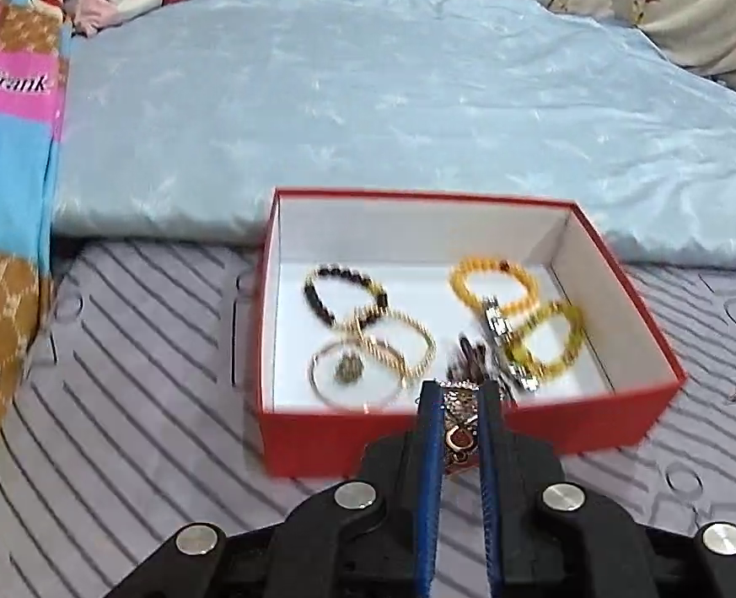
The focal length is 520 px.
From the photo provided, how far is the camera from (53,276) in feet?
1.199

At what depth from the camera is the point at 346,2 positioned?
86.8cm

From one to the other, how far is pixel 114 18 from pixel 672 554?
2.956 ft

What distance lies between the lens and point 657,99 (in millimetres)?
748

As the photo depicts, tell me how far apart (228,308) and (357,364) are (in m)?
0.100

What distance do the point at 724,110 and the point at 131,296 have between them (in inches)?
42.12

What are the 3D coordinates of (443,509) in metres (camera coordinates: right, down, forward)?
(0.037, 0.112, 0.257)

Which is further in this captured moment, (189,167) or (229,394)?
(189,167)

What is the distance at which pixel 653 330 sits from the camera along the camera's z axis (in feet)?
0.920

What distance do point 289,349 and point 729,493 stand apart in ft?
0.989

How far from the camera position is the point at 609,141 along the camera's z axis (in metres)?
0.557

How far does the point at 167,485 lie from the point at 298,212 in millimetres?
203

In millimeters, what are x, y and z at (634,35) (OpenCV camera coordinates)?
(596, -610, 966)

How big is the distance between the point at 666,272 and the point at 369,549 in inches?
17.68

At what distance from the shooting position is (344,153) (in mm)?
448

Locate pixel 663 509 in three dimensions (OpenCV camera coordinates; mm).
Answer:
(169, 130, 253)

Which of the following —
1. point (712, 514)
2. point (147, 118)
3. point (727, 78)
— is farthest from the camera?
point (727, 78)

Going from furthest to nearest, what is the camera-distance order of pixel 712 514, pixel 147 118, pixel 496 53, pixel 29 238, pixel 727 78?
pixel 727 78 > pixel 496 53 > pixel 147 118 > pixel 29 238 > pixel 712 514

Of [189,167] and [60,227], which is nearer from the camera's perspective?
[60,227]

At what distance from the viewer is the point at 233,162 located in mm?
416

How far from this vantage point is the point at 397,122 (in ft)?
1.672

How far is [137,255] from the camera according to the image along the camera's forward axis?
0.376 metres

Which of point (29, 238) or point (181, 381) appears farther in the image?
point (29, 238)
